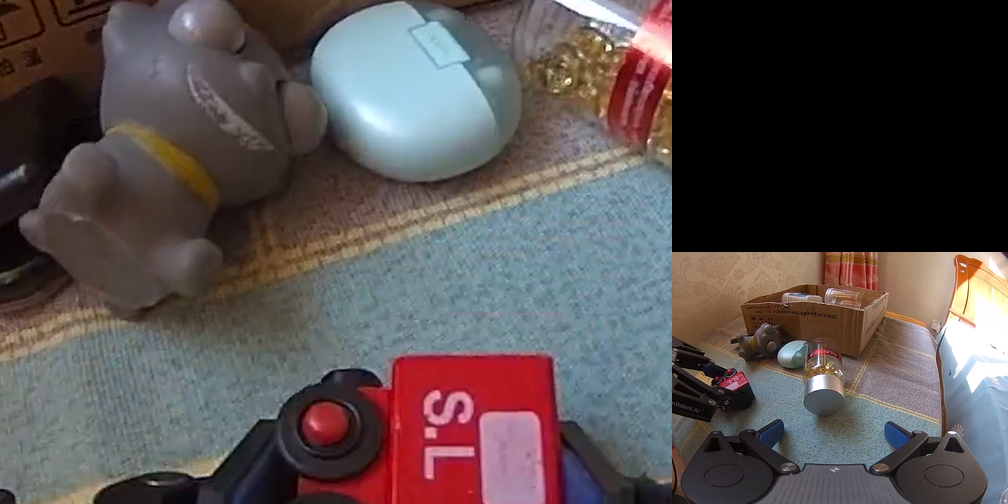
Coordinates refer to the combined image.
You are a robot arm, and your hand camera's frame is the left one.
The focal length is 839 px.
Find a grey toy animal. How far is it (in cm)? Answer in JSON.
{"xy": [182, 128], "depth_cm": 16.8}
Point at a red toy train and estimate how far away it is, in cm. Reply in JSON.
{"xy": [452, 498], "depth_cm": 12.5}
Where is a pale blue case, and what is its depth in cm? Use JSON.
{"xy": [416, 100], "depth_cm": 19.9}
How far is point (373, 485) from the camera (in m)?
0.129
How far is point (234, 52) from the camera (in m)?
0.177
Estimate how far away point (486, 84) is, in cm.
20.3
